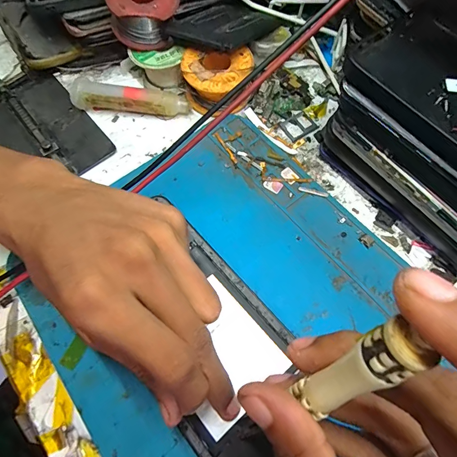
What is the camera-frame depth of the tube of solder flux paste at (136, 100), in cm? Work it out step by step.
Edge pixels: (68, 91), (190, 109)
Real size across the view ≈ 9.6 cm
Size in the image = sqrt((190 - 68)^2 + (109 - 91)^2) = 123 px
Focal length ≈ 340 px
Distance = focal length * real size / size in the image = 340 * 9.6 / 123 = 26.5 cm
